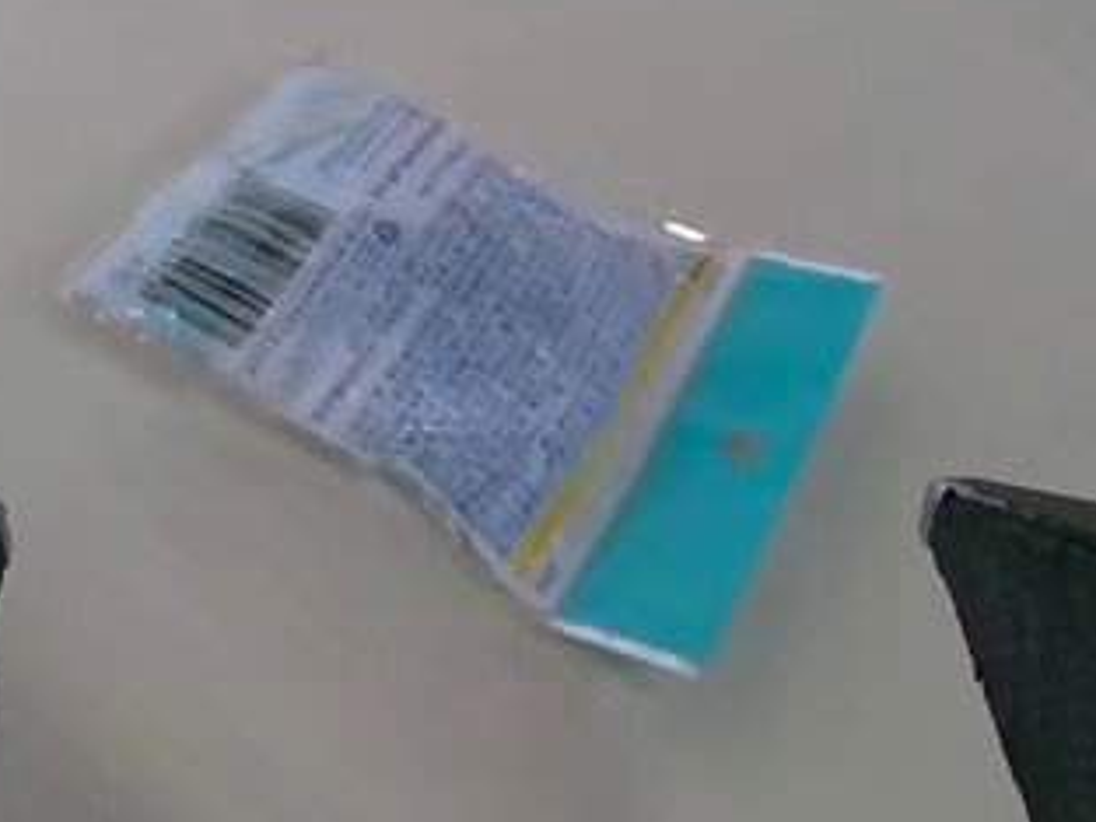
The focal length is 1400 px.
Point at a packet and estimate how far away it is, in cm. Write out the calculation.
Location: (600, 393)
Endpoints: (151, 197), (786, 485)
Apparent size = sqrt((786 - 151)^2 + (485 - 197)^2) = 697 px
Actual size: about 9.2 cm
Depth = focal length * actual size / apparent size = 1400 * 9.2 / 697 = 18.5 cm
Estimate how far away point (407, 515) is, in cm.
17.3
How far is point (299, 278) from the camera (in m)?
0.185
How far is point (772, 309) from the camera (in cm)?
19.7
